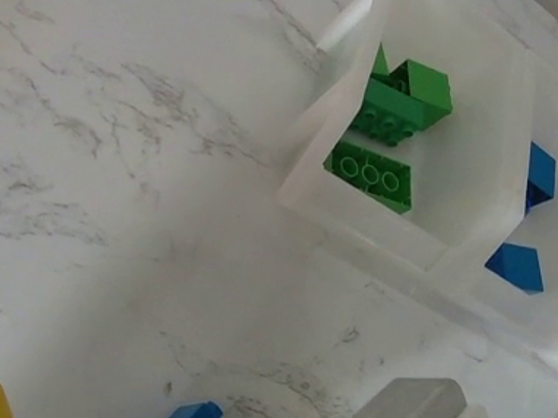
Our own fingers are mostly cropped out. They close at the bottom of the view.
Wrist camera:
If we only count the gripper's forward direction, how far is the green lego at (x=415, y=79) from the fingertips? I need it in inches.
Something like 13.0in.
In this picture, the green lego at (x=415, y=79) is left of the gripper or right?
Going by the photo, right.
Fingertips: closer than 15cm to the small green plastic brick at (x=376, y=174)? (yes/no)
no
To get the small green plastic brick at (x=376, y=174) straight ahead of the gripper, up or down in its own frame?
Shift down.
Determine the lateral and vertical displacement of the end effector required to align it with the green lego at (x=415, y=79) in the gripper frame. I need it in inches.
You'd move 3.1in to the right and 1.1in down.
